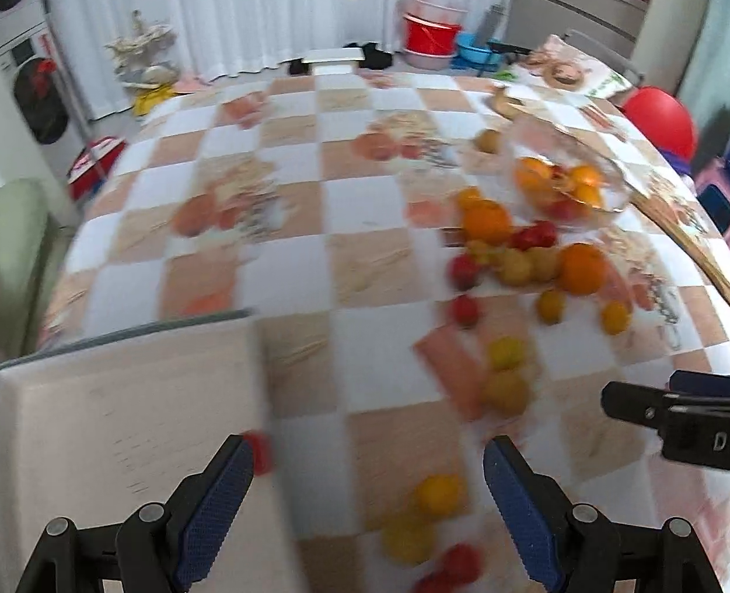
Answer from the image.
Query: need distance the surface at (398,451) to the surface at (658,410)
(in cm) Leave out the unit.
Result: 13.2
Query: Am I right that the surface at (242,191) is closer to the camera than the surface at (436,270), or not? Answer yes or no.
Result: No
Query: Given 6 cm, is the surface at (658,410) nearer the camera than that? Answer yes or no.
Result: No
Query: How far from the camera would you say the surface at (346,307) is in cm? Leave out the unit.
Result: 22.4
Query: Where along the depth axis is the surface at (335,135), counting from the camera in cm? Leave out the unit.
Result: 33.9
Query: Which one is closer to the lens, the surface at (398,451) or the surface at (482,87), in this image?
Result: surface at (398,451)
